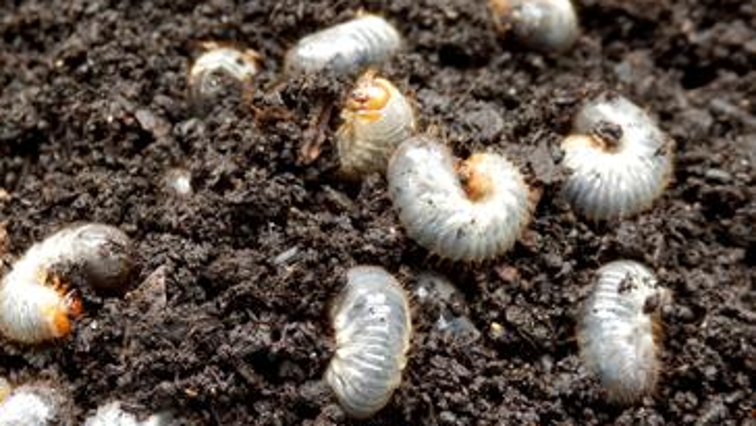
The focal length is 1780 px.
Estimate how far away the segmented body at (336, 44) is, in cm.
33.4
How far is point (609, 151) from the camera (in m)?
0.31
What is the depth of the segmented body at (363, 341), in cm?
28.5
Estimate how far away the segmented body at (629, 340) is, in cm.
28.6
